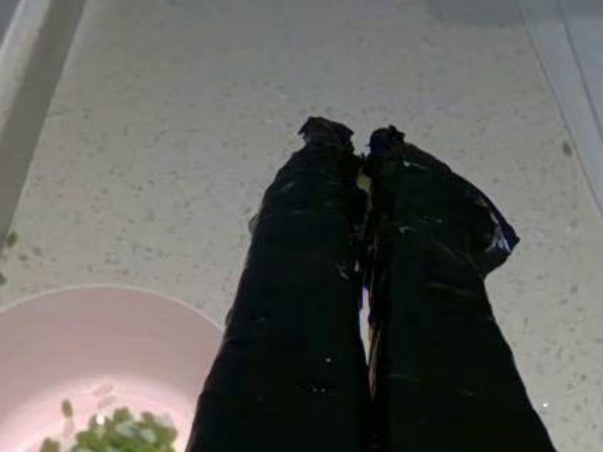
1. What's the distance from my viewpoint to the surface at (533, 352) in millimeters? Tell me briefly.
About 375 mm from the camera.
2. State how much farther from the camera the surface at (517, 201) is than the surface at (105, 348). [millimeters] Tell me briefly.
Looks like 91 mm.
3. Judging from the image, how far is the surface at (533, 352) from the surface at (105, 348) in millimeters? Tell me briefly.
Straight line: 170 mm.
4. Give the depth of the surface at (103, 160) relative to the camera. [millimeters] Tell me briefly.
Its depth is about 442 mm.
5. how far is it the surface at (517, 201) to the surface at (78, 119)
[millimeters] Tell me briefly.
About 219 mm.
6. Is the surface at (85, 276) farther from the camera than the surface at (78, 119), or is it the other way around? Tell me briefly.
The farther one is the surface at (78, 119).
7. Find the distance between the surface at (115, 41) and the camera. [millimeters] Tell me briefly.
Its depth is about 507 mm.
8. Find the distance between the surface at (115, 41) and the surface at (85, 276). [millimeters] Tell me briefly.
approx 169 mm
